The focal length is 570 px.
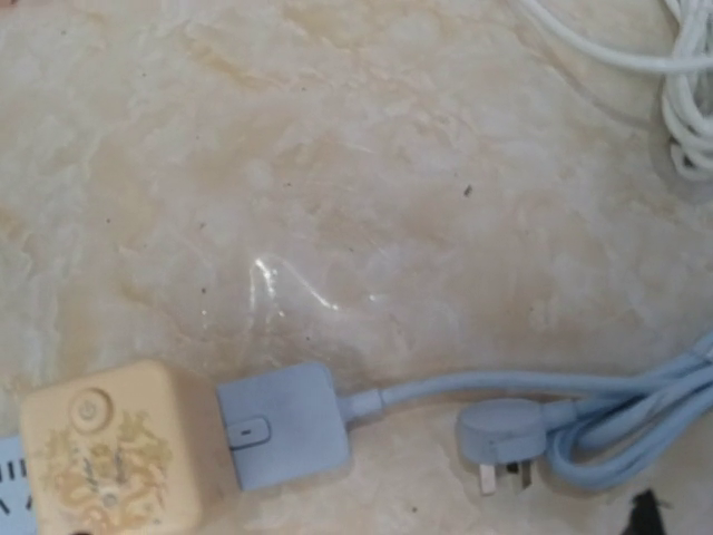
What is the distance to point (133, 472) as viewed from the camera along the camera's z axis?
0.519 ft

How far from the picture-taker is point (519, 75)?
298mm

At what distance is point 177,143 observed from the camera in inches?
11.26

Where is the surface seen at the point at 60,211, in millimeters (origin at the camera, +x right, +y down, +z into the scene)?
(-151, -29, 276)

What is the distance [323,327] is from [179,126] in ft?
0.432

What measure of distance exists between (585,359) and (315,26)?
8.98 inches

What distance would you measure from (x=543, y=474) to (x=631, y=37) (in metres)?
0.255

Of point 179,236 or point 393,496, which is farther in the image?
point 179,236

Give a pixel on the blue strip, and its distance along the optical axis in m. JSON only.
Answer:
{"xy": [281, 424], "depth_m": 0.220}

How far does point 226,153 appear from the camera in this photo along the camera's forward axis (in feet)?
0.932

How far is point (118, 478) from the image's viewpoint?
0.517ft

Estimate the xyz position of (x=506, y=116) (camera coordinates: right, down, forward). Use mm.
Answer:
(82, -80, 290)

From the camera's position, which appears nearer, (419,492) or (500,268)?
(419,492)

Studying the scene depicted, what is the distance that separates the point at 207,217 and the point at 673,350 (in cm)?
23.7

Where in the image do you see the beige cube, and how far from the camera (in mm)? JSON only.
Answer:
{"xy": [106, 457], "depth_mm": 159}

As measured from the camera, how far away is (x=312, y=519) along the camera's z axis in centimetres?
23.4

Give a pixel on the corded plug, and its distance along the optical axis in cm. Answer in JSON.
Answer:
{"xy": [501, 433], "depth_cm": 21.3}

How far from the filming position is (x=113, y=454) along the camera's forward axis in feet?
0.524

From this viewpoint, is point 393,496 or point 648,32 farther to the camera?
point 648,32

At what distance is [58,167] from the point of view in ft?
0.929
